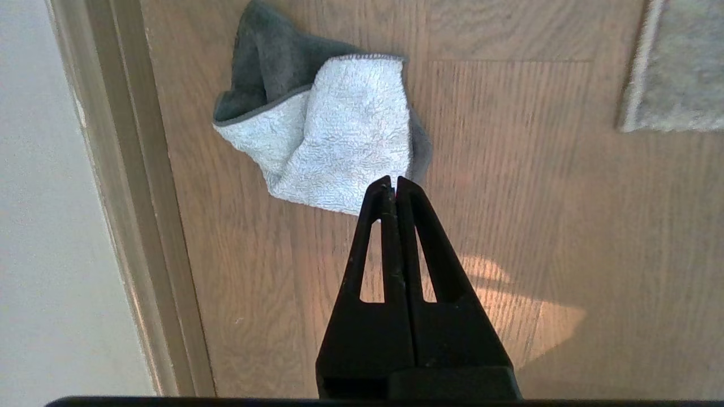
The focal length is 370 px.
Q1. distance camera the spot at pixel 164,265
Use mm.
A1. It's roughly 350 mm from the lens.

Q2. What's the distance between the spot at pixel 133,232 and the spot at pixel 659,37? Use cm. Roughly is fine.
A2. They're about 43 cm apart.

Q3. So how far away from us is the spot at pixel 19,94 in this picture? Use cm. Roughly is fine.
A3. The camera is 22 cm from the spot at pixel 19,94.

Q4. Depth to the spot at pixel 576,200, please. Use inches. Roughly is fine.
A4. 13 in, roughly.

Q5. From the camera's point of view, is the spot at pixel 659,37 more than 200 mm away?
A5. Yes

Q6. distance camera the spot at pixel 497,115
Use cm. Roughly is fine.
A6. Looks like 30 cm.

